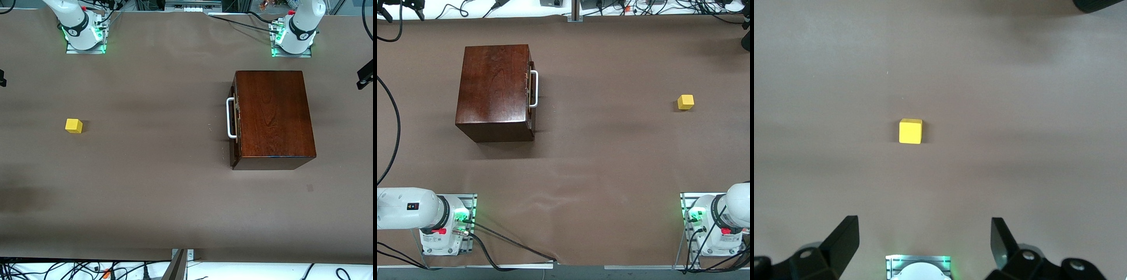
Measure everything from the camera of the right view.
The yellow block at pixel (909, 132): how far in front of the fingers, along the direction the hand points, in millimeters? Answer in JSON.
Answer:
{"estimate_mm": 362}
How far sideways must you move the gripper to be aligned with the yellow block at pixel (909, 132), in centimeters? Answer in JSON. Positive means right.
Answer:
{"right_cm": -5.9}
